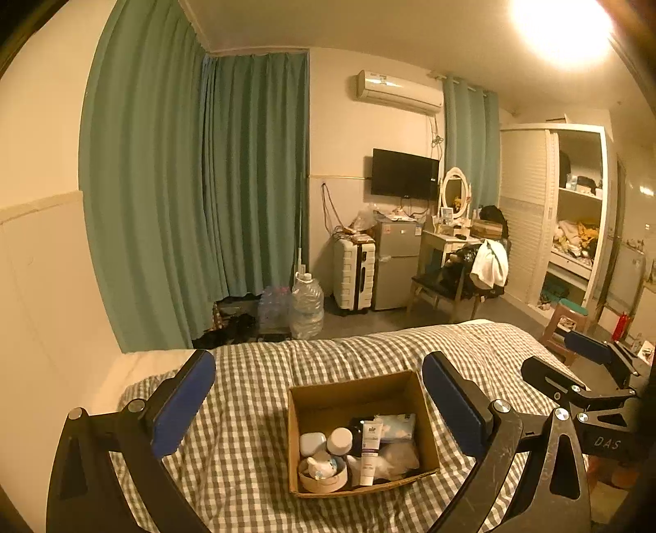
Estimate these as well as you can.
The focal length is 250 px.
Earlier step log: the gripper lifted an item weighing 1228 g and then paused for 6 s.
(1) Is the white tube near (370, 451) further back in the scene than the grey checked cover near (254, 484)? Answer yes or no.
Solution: Yes.
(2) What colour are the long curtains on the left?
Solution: Teal green
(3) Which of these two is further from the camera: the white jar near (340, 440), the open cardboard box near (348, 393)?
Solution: open cardboard box
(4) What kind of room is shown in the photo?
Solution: It is a bedroom with a bed in the foreground.
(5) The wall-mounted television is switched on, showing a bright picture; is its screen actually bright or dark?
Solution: Dark
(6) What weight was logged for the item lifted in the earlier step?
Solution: The logged weight was 1228 g.
